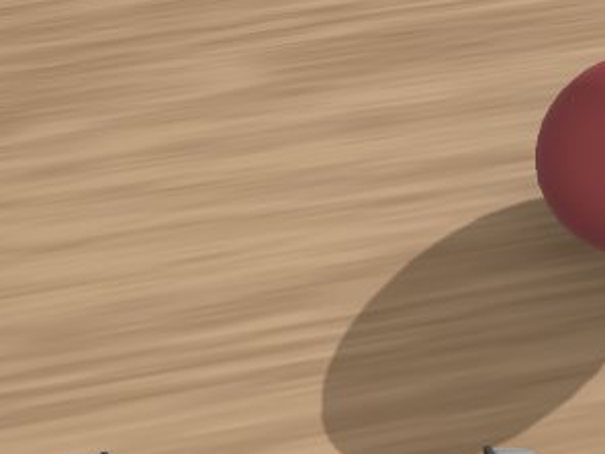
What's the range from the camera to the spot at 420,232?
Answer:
0.174 m, roughly.
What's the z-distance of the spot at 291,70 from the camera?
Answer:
Around 0.206 m.
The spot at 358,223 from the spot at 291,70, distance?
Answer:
approx 0.051 m
